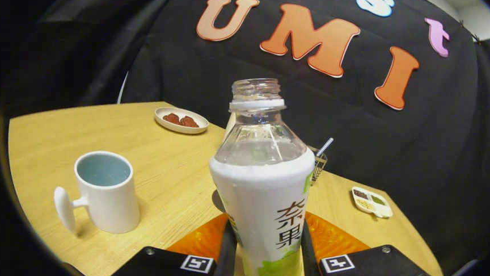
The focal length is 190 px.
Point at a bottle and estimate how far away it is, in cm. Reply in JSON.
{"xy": [264, 191], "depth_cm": 8.1}
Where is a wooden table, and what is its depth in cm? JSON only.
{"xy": [151, 196], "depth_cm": 23.4}
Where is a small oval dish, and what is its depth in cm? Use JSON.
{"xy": [181, 120], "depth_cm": 55.6}
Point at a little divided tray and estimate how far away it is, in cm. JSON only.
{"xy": [371, 201], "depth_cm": 47.0}
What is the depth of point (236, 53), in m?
0.71
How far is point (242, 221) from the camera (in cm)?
9.4
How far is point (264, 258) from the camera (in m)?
0.10
